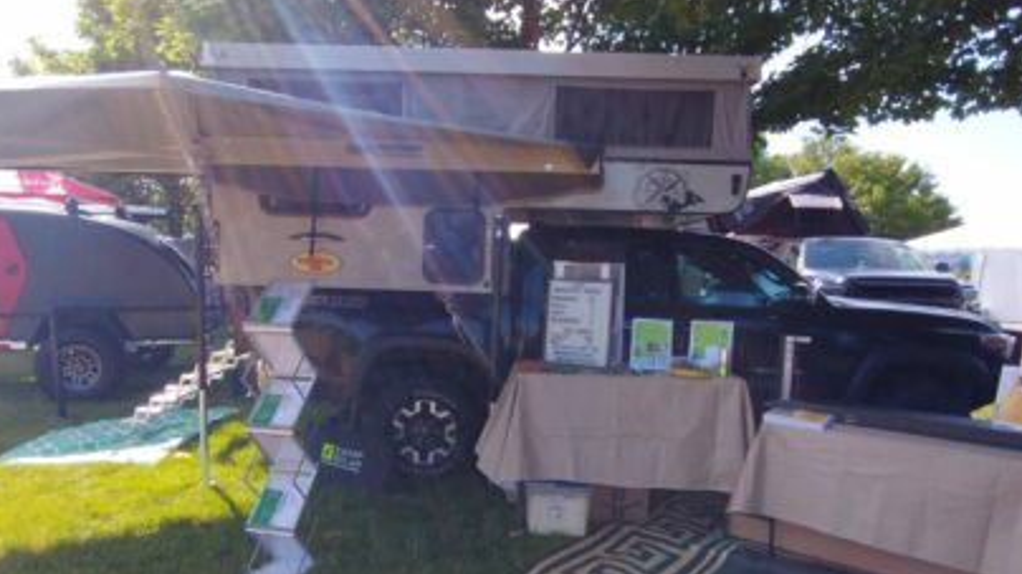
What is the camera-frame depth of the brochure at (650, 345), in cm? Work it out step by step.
Edges: (649, 318), (649, 372)
Physical size across the line of sight ≈ 33.4 cm
Size in the image = 372 - 318 = 54 px
Focal length ≈ 700 px
Depth = focal length · physical size / size in the image = 700 · 33.4 / 54 = 433.0 cm
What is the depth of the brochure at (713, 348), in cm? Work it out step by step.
Edges: (715, 320), (715, 376)
Physical size across the line of sight ≈ 33.8 cm
Size in the image = 376 - 320 = 56 px
Depth = focal length · physical size / size in the image = 700 · 33.8 / 56 = 422.5 cm
